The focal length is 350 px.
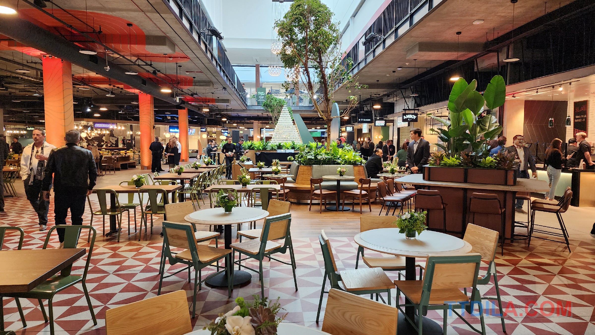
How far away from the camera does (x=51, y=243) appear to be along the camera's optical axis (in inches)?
225

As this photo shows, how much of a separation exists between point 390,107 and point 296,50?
1158 centimetres

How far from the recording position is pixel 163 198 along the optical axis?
6223 millimetres

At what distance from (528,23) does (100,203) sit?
10.1 m

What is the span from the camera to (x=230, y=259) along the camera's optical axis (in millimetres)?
3887

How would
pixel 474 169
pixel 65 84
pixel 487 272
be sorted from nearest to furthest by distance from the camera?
pixel 487 272, pixel 474 169, pixel 65 84

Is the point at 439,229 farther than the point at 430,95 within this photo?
No

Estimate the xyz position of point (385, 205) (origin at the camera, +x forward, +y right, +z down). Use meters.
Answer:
(9.30, 2.34, 1.00)

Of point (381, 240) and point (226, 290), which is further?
point (226, 290)

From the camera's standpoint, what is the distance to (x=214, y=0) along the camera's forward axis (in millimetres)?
21984

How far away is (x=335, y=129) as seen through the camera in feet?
68.5

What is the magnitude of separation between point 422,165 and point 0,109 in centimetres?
2246

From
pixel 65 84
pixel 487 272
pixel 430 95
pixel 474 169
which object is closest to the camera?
pixel 487 272

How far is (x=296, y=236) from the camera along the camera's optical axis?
20.2 ft

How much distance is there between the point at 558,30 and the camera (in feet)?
26.6

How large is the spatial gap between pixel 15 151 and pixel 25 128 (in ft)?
74.3

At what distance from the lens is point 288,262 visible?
476cm

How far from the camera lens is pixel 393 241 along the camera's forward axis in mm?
3049

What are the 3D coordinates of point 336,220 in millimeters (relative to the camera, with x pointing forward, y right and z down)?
(7430, 821, 1128)

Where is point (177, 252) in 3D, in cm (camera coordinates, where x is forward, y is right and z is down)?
(540, -185, 131)

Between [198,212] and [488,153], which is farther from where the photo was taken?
[488,153]

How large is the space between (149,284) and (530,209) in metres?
7.52

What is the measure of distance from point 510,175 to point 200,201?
7.18m
